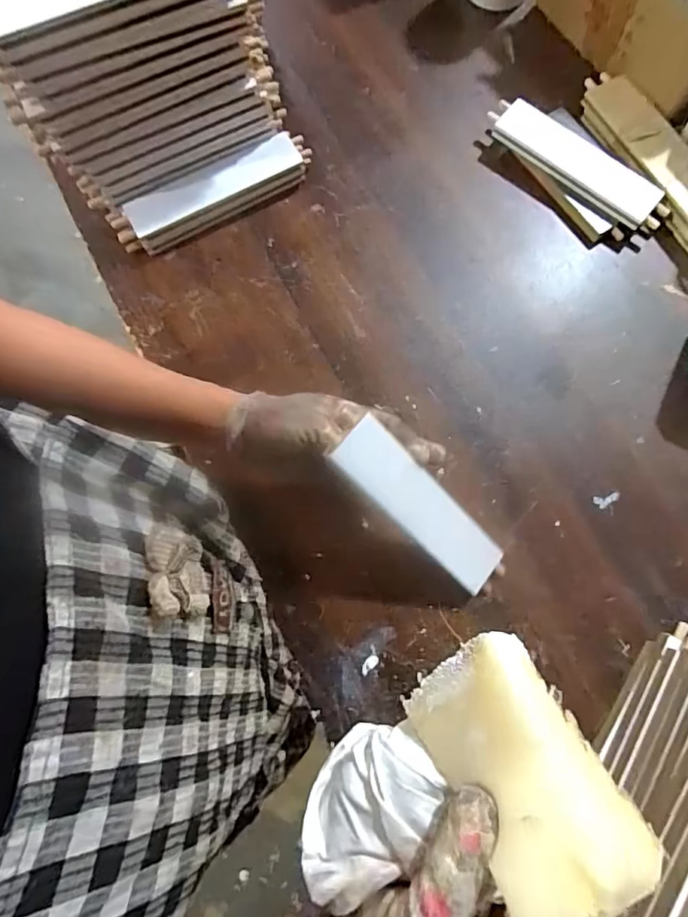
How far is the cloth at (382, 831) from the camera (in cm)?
23.2
